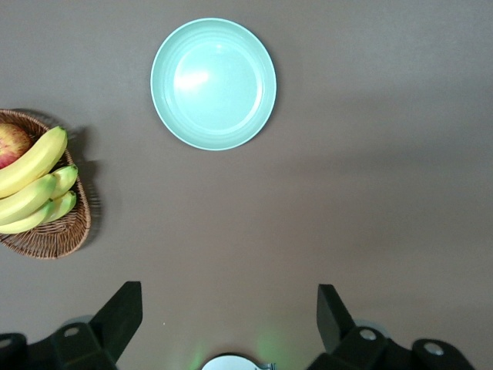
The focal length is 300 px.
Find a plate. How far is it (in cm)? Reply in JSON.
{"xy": [214, 86], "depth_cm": 49.0}
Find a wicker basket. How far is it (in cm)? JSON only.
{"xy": [51, 240], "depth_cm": 57.6}
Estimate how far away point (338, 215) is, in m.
0.567
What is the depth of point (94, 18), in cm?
46.2
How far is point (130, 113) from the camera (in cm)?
50.9
